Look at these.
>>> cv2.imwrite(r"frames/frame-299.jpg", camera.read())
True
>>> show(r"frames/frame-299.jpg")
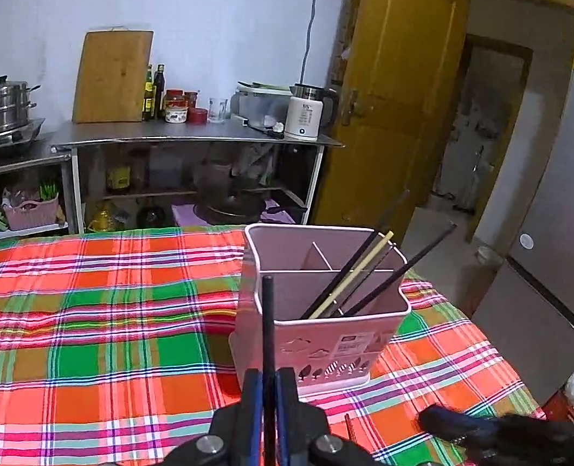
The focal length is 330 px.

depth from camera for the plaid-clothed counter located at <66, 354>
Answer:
271 millimeters
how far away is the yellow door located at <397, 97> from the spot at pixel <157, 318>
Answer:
1662 millimeters
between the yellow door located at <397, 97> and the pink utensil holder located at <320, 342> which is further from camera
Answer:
The yellow door
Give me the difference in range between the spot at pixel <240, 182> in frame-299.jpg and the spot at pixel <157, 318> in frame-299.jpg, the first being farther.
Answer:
1273 millimeters
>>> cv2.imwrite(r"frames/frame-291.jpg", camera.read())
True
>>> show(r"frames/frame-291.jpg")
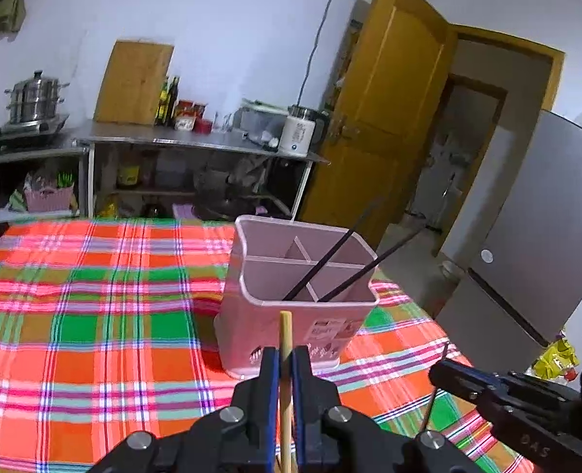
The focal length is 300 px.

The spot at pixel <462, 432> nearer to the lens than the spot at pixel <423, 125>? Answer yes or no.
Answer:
Yes
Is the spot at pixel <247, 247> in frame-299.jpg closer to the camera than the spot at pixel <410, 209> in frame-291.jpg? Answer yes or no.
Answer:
Yes
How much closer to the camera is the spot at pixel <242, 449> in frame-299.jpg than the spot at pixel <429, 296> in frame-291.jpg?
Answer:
2066 millimeters
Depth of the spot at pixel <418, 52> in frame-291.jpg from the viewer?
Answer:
1468 millimeters
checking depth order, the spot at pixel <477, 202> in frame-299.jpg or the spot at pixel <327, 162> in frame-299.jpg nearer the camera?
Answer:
The spot at pixel <327, 162> in frame-299.jpg
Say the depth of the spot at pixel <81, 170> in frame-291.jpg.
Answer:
926 millimeters
